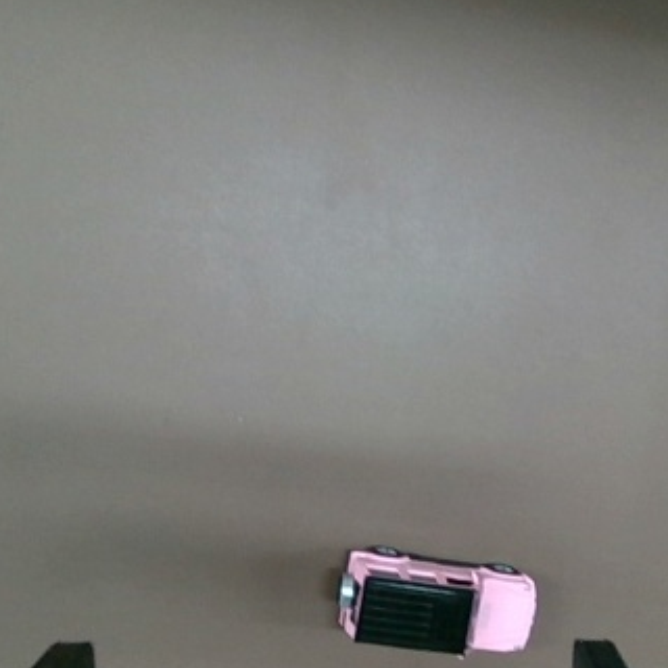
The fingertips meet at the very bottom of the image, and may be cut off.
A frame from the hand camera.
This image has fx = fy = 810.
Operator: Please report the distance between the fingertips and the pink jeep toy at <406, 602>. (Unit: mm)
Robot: Around 345 millimetres to the pink jeep toy at <406, 602>.
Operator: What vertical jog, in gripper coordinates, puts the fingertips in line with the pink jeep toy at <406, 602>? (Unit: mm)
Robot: In gripper coordinates, the vertical correction needed to align with the pink jeep toy at <406, 602> is 120 millimetres down.
